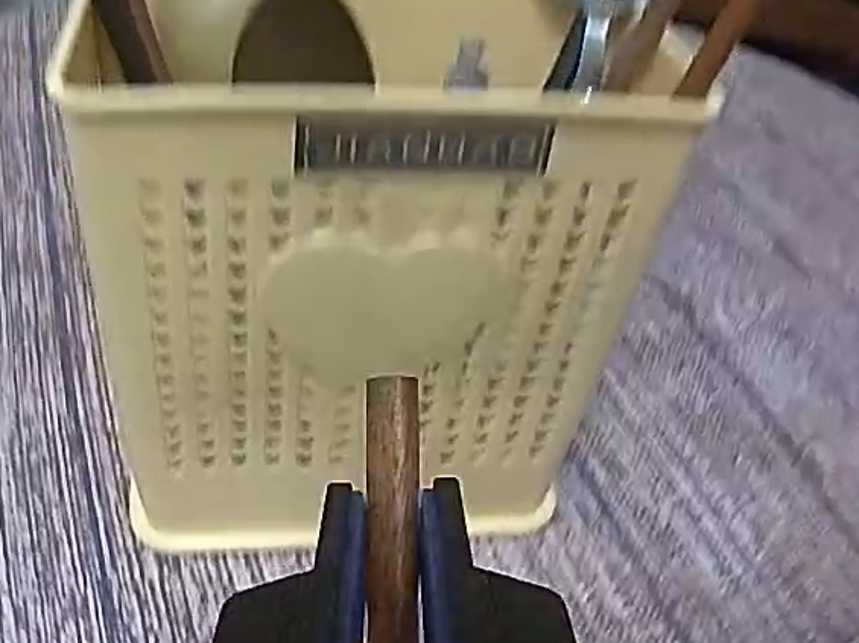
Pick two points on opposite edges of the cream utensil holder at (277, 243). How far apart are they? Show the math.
Actual span ≈ 12.9 cm
Edges: (89, 267), (660, 231)
Span in the image = √((660 - 89)² + (267 - 231)²) = 572 px
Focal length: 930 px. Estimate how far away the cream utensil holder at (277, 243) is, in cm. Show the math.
Distance from the camera = focal length · actual span / span in the image = 930 · 12.9 / 572 = 21.0 cm
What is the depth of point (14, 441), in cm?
28.8
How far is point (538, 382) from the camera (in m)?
0.241
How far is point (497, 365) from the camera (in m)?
0.235
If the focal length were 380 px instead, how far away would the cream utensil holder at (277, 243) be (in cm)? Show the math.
Distance from the camera = focal length · actual span / span in the image = 380 · 12.9 / 572 = 8.6 cm
